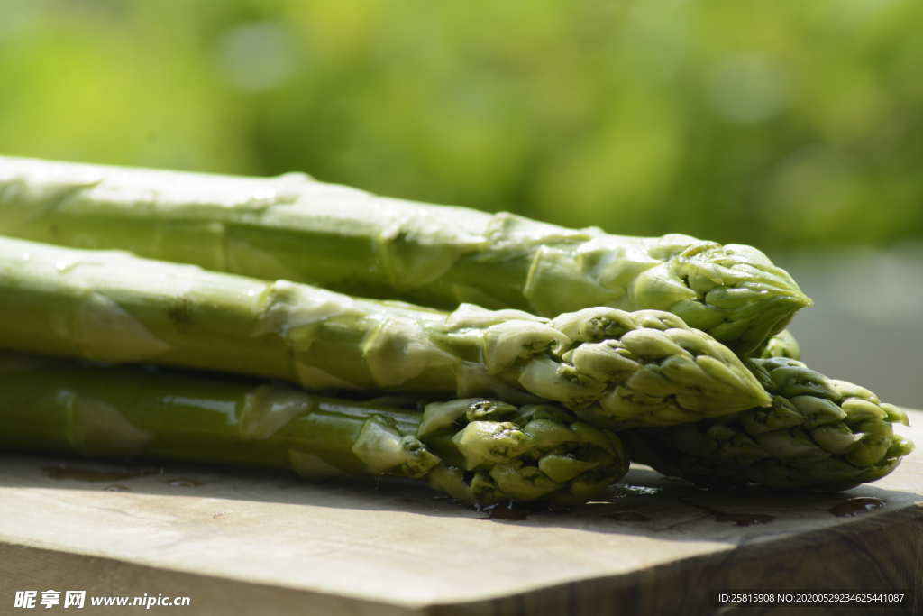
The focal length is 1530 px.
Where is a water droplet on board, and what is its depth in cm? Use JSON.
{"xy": [95, 473], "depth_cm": 23.9}
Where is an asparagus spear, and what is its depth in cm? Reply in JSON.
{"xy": [784, 435], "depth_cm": 21.6}
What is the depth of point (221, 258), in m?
0.256
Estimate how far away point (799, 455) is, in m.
0.216
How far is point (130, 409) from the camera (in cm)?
24.3
